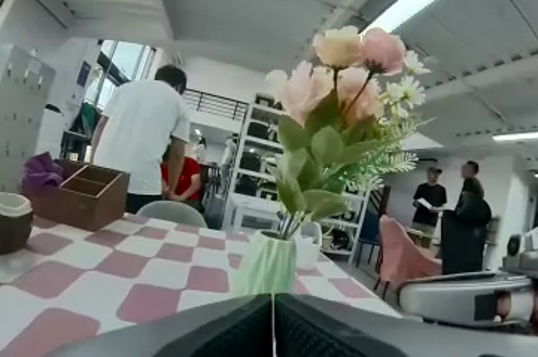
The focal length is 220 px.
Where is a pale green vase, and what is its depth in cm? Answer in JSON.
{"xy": [269, 265], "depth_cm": 17.9}
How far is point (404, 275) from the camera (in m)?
1.737
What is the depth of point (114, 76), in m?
4.430
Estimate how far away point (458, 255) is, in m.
1.010
